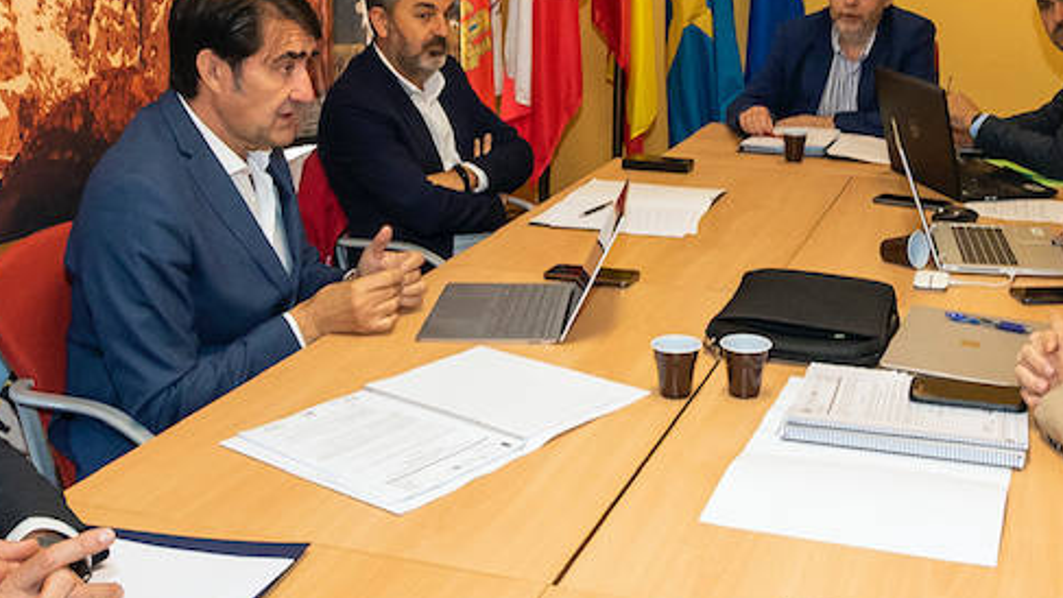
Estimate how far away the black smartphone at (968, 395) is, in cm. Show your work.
Edge pixels: (910, 386), (1024, 399)
Physical size parallel to the image plane ≈ 17.9 cm
Size in pixels = √((1024 − 910)² + (399 − 386)²) = 115 px
Focal length ≈ 1310 px
Distance from the camera = focal length × physical size ÷ size in pixels = 1310 × 17.9 ÷ 115 = 203.9 cm
